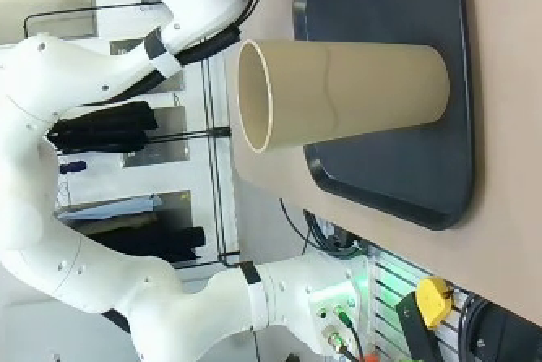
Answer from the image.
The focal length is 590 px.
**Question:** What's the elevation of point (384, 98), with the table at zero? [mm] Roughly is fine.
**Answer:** 67 millimetres

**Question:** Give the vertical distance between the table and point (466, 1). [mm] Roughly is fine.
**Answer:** 0 millimetres

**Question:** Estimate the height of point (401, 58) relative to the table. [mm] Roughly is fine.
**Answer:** 44 millimetres

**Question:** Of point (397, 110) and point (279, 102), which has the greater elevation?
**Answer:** point (279, 102)

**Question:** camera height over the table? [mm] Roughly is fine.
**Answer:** 289 millimetres

